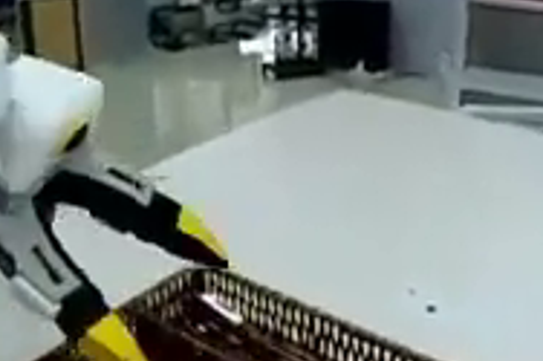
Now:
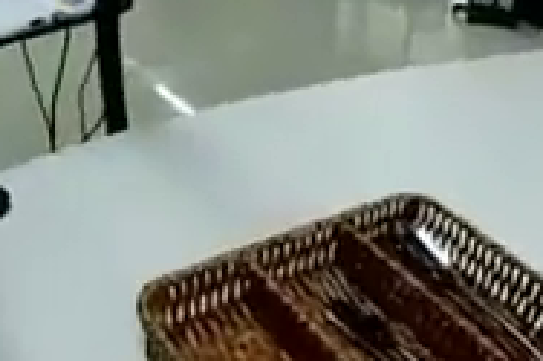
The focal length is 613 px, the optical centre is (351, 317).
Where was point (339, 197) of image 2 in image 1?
[142, 285]
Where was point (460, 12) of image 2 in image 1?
[269, 72]
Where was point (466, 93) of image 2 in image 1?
[256, 156]
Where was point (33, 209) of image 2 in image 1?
out of view
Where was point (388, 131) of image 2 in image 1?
hidden
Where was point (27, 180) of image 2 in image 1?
out of view
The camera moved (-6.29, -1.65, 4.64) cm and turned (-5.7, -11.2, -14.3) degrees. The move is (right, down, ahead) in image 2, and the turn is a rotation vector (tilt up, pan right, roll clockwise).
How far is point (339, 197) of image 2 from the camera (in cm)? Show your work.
Same point in image 1: (142, 285)
Lens distortion: too large to triangulate
Depth: about 59.5 cm
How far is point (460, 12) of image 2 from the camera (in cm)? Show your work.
Same point in image 1: (269, 72)
Lens distortion: too large to triangulate
Depth: about 389.4 cm
